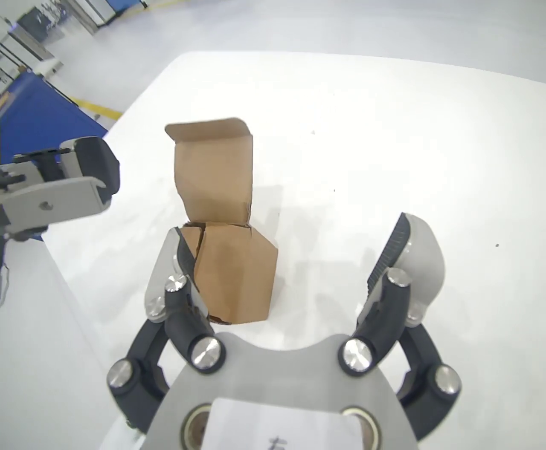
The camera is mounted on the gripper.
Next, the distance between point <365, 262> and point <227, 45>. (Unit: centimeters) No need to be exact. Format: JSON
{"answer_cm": 260}
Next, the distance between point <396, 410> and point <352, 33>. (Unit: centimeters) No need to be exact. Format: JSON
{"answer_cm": 217}
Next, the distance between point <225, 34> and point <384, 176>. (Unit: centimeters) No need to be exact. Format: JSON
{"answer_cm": 280}
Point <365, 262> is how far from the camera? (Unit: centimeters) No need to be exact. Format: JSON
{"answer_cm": 22}
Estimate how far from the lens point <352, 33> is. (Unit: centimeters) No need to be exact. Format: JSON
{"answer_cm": 156}
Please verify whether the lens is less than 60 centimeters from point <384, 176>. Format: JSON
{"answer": true}
